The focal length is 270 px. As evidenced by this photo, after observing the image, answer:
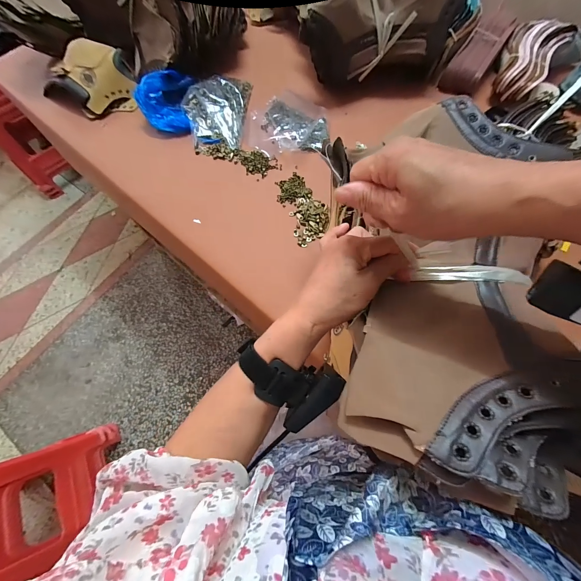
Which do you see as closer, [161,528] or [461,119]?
[161,528]

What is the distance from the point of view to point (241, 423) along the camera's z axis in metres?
0.227

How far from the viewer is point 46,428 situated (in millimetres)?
1259

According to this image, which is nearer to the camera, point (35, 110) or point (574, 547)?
point (35, 110)

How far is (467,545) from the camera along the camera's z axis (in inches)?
7.12

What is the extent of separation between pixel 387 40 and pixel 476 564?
2.620 feet

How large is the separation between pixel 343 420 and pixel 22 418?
1.872 metres

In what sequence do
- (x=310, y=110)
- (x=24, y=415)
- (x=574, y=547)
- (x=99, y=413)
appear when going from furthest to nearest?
(x=24, y=415) > (x=99, y=413) > (x=574, y=547) > (x=310, y=110)

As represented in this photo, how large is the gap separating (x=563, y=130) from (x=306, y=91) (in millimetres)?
516

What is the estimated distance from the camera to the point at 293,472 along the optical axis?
0.352 metres

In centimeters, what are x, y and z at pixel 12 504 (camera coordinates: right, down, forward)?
(-83.5, 64.5, 82.3)

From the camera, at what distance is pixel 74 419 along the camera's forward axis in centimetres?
124.3

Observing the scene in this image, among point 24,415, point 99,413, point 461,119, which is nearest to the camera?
point 461,119

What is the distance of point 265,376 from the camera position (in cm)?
23.6

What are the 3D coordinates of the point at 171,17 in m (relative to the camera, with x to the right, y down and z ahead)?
(-0.253, -0.581, 0.582)

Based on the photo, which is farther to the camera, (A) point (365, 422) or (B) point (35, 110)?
(B) point (35, 110)

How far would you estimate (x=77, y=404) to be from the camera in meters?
1.256

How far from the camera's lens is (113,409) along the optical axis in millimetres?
1236

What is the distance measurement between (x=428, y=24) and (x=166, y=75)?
1.875ft

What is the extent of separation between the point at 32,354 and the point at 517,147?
2.037m

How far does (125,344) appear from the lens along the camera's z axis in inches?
52.08

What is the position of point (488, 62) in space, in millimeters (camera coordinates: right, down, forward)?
(430, -497, 595)

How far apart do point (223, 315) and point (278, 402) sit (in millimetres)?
1105
